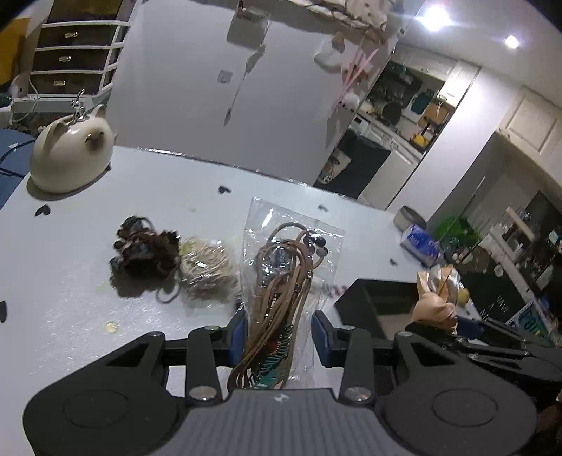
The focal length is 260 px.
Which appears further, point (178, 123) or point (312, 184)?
point (312, 184)

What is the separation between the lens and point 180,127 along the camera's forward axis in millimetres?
999

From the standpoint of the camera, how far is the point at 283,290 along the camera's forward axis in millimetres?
150

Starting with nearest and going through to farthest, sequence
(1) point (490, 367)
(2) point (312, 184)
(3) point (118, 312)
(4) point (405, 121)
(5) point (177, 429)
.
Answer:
(5) point (177, 429), (1) point (490, 367), (3) point (118, 312), (2) point (312, 184), (4) point (405, 121)

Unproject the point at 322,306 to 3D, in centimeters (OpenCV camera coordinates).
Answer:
(6.5, 7.8, 39.7)

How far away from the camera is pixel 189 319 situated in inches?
11.51

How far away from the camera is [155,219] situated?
0.376 metres

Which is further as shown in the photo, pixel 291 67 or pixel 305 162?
pixel 305 162

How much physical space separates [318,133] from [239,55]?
1.813ft

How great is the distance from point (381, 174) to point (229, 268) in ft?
7.803

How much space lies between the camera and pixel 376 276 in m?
0.533

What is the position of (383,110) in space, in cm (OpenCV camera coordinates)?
(125.0, -178.1, 266.0)

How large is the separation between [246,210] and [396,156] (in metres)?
2.176

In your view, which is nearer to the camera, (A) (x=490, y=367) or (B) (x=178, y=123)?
(A) (x=490, y=367)

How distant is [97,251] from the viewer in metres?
0.289

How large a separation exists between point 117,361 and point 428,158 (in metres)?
2.333

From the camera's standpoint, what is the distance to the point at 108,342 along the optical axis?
0.224 meters

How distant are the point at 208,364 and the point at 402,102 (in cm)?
345.1

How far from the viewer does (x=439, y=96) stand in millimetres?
1676

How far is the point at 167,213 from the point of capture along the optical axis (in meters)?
0.397

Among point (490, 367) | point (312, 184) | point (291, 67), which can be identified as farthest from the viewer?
point (312, 184)

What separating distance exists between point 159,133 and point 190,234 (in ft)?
2.898

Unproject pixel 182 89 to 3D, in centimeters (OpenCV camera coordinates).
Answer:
(-41.0, -69.9, 87.7)
